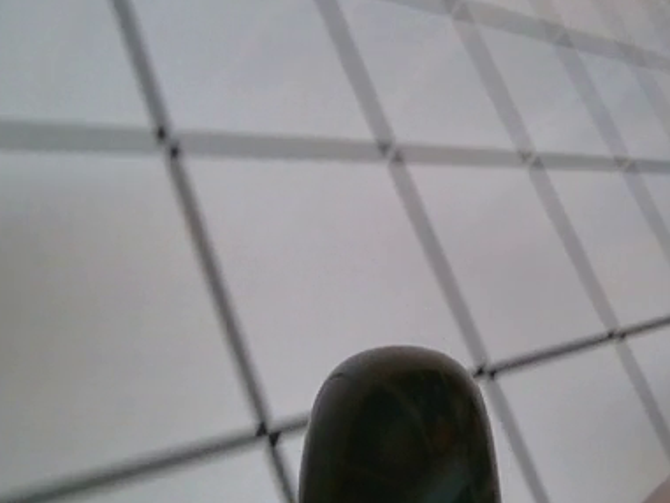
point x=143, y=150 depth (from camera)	23 centimeters
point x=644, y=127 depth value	47 centimeters
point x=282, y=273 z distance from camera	23 centimeters
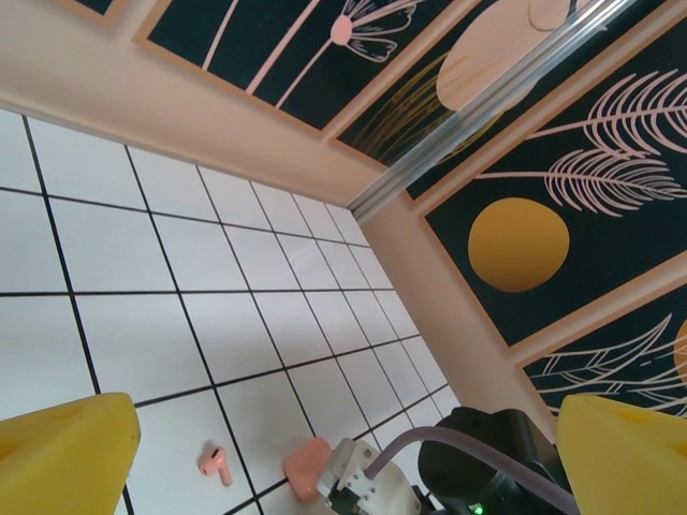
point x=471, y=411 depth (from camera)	27 centimeters
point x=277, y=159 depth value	70 centimeters
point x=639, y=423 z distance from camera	8 centimeters
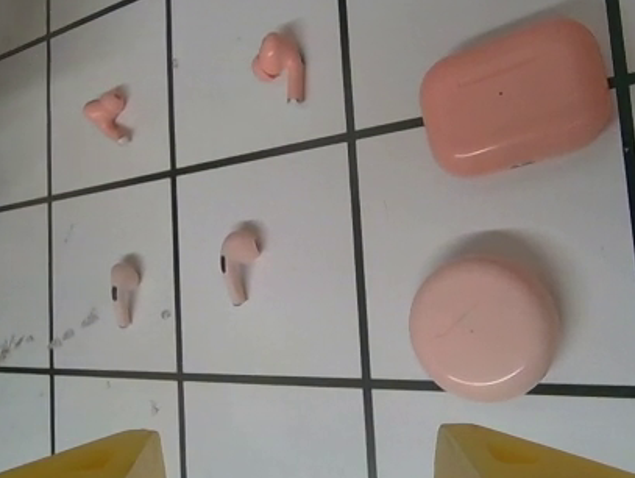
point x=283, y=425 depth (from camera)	26 centimeters
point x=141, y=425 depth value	31 centimeters
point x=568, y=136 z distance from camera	20 centimeters
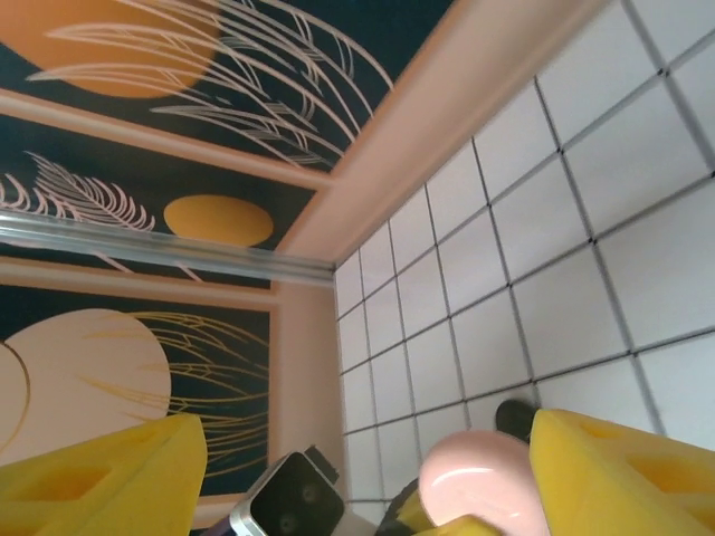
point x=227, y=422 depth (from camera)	72 centimeters
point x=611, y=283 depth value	36 centimeters
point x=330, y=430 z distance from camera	79 centimeters
